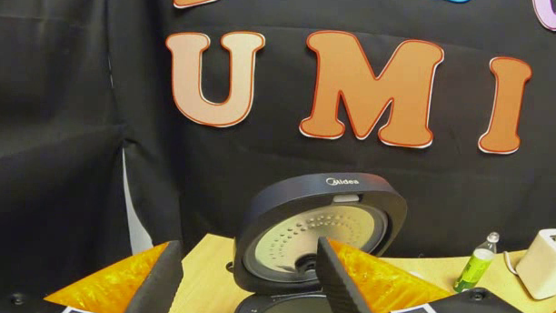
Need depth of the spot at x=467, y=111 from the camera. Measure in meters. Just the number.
0.670
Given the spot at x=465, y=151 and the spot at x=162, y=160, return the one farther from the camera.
spot at x=162, y=160
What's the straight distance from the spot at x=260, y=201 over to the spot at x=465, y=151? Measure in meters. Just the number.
0.671
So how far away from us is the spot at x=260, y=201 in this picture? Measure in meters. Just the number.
0.324
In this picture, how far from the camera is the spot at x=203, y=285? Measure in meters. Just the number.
0.659
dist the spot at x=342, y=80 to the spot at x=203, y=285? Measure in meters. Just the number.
0.693
